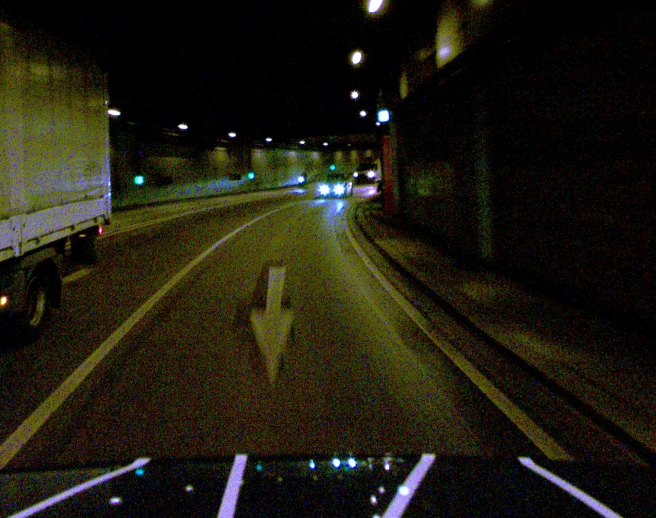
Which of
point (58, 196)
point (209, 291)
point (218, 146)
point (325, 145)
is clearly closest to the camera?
point (58, 196)

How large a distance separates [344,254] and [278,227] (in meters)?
6.21

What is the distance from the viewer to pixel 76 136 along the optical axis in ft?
18.3

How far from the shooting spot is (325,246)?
12.8 metres

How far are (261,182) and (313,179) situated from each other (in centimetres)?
709

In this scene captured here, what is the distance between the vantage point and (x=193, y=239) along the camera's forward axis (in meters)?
14.3

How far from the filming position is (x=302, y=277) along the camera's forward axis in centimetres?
911

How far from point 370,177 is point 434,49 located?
157 feet

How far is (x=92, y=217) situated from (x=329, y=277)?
4068mm

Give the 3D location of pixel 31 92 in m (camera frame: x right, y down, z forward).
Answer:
(-2.64, -1.46, 4.44)

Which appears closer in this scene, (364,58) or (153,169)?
(364,58)

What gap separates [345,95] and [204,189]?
16.8m

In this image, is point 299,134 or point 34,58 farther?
point 299,134

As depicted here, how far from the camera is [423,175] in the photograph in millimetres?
13323

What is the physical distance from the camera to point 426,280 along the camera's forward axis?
8.40m

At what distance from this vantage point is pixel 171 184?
3194 cm

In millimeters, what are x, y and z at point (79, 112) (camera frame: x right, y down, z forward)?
(-2744, -1599, 5630)

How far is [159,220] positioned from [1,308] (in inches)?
610

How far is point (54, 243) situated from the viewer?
5090 mm

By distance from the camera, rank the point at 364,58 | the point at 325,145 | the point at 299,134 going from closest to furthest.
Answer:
1. the point at 364,58
2. the point at 299,134
3. the point at 325,145

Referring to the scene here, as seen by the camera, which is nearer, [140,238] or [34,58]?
[34,58]

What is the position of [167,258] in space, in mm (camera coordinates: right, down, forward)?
(-3325, -18, 11119)

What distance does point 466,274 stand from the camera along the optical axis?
8.66m
